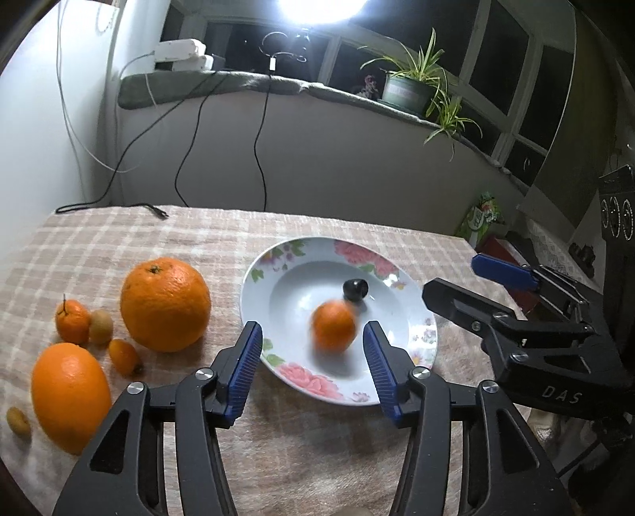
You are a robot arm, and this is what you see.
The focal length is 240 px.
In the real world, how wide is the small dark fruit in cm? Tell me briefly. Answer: I'd say 2.5 cm.
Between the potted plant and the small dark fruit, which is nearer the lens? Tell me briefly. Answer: It looks like the small dark fruit is nearer.
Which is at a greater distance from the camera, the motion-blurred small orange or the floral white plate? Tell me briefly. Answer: I'd go with the floral white plate.
